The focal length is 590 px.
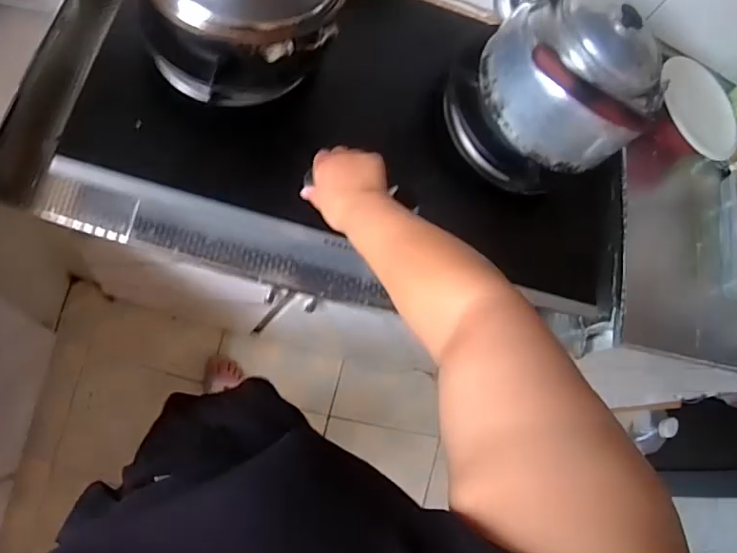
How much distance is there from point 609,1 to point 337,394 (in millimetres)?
1076

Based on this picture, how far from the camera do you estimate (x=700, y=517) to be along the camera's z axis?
155.0 cm

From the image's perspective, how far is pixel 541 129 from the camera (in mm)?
672

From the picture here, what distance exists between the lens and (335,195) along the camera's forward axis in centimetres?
58.9

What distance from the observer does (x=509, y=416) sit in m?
0.308

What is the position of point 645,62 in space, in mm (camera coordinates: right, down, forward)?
(338, -226, 597)

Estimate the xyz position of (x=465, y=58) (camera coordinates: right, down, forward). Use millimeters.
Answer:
(138, -280, 732)

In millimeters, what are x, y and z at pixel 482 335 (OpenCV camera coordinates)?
(74, 38, 371)

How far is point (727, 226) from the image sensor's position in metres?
0.851

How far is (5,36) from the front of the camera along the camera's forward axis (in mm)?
583

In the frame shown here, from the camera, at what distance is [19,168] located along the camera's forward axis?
727 millimetres

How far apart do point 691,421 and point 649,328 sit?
0.733 metres

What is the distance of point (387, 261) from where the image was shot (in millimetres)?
505

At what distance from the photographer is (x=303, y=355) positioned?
136.8 cm
